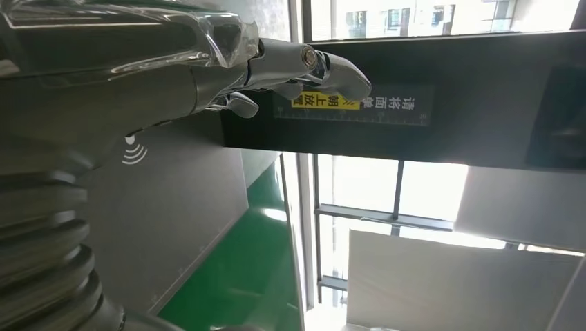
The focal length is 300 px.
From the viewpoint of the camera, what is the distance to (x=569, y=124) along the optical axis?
28.9 centimetres

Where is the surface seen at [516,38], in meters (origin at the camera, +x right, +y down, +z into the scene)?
(0.210, -0.123, 0.279)

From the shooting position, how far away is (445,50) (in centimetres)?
30.1

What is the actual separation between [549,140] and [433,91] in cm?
12.4

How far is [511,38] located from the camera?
28.0cm

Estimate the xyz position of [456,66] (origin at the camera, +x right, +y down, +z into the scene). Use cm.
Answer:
(16.5, -10.4, 30.2)

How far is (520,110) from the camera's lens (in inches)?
11.68

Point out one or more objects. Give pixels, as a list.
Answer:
- dark column [419,104]

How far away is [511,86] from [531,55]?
0.030 m

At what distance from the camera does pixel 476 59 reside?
0.294 metres

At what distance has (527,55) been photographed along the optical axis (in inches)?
11.03

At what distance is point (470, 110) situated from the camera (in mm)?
312

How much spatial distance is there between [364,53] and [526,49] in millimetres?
152

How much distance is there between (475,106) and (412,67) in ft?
0.253

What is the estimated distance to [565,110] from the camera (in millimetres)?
285
